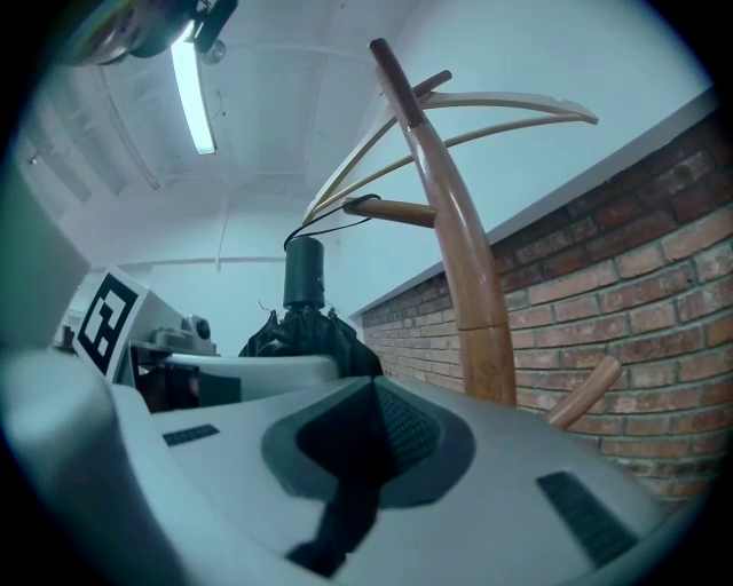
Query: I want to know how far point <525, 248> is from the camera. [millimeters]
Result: Roughly 378 millimeters.
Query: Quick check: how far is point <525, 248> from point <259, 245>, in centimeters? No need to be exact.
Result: I'd say 226 centimeters.
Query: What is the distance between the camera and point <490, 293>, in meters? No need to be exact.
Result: 0.09 meters, roughly.
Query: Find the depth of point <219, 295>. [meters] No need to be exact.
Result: Around 1.52 meters.
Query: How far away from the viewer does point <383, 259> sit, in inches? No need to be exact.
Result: 36 inches or so.
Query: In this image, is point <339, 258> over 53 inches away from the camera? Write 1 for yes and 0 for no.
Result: 1
